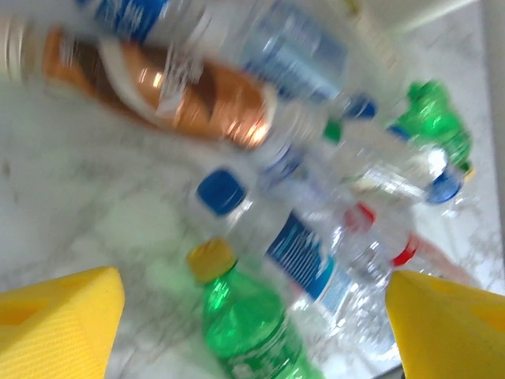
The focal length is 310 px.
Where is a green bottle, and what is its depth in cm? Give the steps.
Pixel: (249, 333)
Edges: (205, 343), (281, 300)
Apparent size = sqrt((281 - 205)^2 + (343 - 300)^2) = 87 px
Real size ≈ 5.7 cm
Depth = focal length * real size / apparent size = 310 * 5.7 / 87 = 20.3 cm
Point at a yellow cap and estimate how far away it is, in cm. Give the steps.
Pixel: (213, 258)
Edges: (193, 270), (231, 249)
Apparent size = sqrt((231 - 193)^2 + (270 - 249)^2) = 43 px
Real size ≈ 2.8 cm
Depth = focal length * real size / apparent size = 310 * 2.8 / 43 = 20.2 cm
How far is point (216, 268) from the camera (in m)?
0.196
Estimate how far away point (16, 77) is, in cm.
16.8
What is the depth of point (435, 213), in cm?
44.5
